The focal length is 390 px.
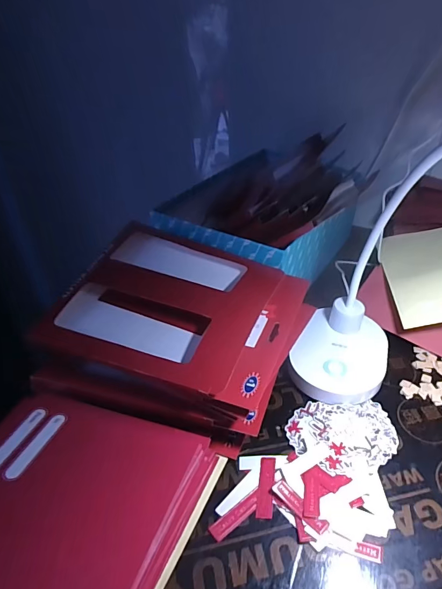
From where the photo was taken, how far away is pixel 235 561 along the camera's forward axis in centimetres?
29.5

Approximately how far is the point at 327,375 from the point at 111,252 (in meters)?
0.283

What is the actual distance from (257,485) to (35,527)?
0.624ft

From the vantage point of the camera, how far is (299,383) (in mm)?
427

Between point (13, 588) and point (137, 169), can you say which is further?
point (137, 169)

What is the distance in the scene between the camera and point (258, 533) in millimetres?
311

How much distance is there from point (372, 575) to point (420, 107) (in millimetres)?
691

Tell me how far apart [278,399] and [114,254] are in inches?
9.81

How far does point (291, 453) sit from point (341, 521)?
0.080 meters

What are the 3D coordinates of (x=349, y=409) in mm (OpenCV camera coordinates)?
(144, 130, 403)

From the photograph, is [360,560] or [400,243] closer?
[360,560]

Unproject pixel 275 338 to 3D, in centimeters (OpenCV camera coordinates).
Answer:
(5.9, 4.9, 39.6)

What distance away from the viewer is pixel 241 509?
1.075 feet

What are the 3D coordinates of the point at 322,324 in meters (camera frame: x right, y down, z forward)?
(0.136, 0.043, 0.495)

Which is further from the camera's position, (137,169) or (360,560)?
(137,169)

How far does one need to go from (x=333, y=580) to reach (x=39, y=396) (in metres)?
0.309

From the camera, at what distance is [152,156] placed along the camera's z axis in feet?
3.805

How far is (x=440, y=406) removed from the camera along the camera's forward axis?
41.1 centimetres

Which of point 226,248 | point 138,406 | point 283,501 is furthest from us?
point 226,248

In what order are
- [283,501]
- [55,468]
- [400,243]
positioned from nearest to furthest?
1. [283,501]
2. [55,468]
3. [400,243]

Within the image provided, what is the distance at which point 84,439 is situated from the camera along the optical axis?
38.1 cm

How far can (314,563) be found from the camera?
0.942 ft

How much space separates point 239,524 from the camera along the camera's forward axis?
0.318 m
